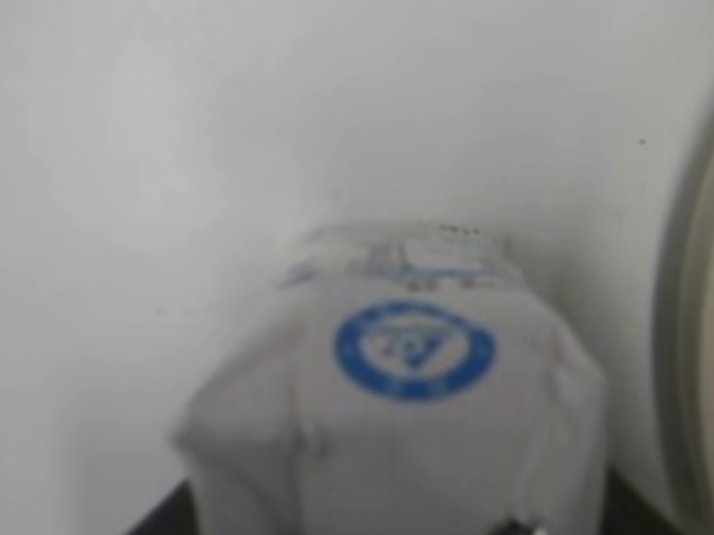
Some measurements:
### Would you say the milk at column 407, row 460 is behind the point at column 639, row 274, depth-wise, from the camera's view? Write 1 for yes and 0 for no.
0

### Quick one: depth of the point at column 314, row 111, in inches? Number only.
6.2

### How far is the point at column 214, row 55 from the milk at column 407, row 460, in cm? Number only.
10.6

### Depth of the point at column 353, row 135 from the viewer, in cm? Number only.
15.7

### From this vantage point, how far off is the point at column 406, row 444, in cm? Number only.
6.9

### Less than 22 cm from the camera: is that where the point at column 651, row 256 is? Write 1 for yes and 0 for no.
1

